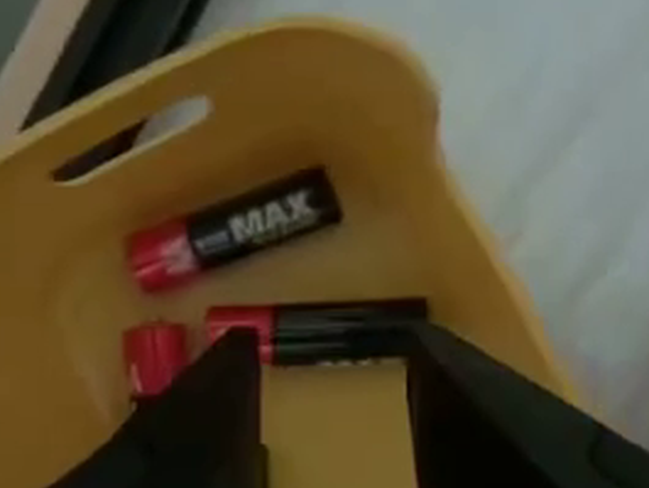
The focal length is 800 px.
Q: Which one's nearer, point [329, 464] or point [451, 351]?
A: point [451, 351]
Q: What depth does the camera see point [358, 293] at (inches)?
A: 7 inches
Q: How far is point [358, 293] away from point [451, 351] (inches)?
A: 3 inches
